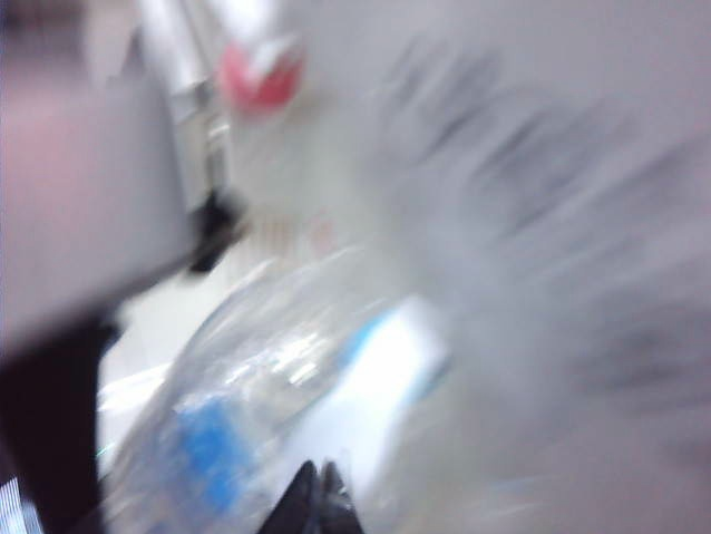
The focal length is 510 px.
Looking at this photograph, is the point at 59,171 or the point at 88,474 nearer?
the point at 59,171

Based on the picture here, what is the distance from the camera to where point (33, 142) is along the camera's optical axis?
0.051 m

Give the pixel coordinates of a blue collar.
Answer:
(205,447)

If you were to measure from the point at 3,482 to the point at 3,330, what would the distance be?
0.078 meters

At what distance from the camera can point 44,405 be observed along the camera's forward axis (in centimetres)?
11.1

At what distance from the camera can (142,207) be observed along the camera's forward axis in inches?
2.41

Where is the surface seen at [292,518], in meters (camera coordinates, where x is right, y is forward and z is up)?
(-0.010, 0.080, -0.040)

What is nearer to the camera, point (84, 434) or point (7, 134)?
point (7, 134)

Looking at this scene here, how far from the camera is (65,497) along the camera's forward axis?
115mm

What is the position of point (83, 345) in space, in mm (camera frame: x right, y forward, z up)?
(-61, 115, -17)

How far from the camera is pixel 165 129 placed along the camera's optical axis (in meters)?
0.063

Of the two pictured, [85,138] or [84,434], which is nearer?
[85,138]

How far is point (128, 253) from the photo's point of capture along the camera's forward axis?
2.40 inches

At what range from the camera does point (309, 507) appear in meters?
0.085

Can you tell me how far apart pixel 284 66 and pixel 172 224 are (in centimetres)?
11.8

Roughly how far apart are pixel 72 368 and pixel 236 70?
10.0cm

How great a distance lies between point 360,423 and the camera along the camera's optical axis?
0.110m

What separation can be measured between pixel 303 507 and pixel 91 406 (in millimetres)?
63
